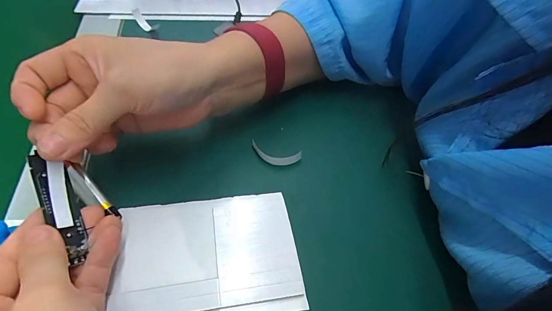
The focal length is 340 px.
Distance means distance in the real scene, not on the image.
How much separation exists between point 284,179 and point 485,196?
4.98 inches

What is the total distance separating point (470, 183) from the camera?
0.610 feet

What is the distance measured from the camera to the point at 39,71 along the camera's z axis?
0.655 feet

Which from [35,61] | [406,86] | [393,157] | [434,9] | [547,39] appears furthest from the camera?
[406,86]

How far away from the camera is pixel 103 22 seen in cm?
36.3

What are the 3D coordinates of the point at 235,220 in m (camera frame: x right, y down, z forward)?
(-0.027, 0.043, 0.221)

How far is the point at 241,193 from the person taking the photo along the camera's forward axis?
238mm

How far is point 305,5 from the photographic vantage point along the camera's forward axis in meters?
0.274

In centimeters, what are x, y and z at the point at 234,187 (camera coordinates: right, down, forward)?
(-3.0, 2.3, 24.1)

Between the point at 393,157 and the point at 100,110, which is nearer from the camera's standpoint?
the point at 100,110

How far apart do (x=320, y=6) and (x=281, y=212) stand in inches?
6.62

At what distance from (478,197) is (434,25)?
0.119m

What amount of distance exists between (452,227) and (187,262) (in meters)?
0.164

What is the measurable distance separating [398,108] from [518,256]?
0.512 ft

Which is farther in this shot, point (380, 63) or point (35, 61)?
point (380, 63)

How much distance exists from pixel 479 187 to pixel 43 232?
0.229m

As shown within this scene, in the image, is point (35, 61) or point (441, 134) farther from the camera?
point (441, 134)

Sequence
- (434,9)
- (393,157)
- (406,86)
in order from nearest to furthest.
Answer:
1. (434,9)
2. (393,157)
3. (406,86)

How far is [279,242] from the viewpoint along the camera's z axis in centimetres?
21.5

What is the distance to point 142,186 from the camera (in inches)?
9.20

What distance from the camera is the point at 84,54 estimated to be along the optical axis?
19.8 cm

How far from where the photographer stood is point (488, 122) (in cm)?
20.4

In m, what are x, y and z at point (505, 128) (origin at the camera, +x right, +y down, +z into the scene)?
(0.133, -0.016, 0.194)
